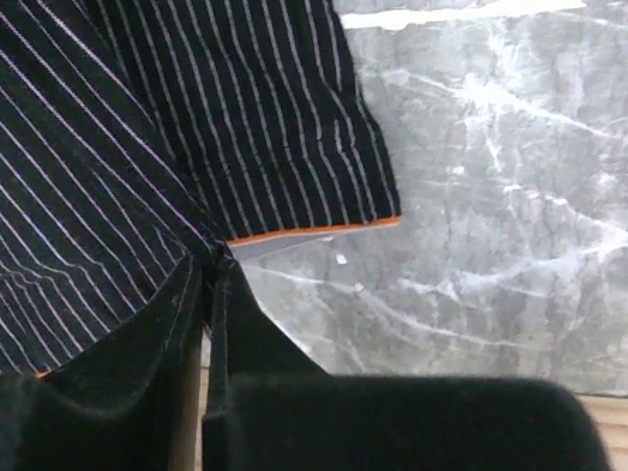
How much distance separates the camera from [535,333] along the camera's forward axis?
0.233 m

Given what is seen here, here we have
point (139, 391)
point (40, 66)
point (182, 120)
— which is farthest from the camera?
point (182, 120)

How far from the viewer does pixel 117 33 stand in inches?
6.43

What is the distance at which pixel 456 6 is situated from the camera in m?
0.169

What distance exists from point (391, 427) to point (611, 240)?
201 mm

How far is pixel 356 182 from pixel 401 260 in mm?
36

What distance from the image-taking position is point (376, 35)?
17.2cm

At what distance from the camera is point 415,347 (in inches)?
9.25

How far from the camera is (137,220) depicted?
6.96 inches

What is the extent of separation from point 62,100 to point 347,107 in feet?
0.267

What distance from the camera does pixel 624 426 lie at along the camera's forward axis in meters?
0.239

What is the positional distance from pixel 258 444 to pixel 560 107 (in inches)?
7.00

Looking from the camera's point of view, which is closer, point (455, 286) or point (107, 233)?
point (107, 233)

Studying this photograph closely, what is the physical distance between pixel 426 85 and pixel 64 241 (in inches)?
4.65

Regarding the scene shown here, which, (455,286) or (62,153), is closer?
(62,153)

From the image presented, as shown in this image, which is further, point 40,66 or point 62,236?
point 62,236

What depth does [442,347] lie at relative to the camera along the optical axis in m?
0.235

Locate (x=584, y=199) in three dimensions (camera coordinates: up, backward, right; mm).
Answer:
(12, -204, 84)

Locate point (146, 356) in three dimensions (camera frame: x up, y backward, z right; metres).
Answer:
(-0.017, -0.083, -0.023)

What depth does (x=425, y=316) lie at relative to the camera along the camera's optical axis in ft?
0.746

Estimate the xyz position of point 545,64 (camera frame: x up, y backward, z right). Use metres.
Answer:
(0.049, -0.179, 0.064)

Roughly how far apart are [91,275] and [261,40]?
9.0cm

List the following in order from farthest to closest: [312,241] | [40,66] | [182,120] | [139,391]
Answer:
[312,241] > [182,120] > [40,66] > [139,391]
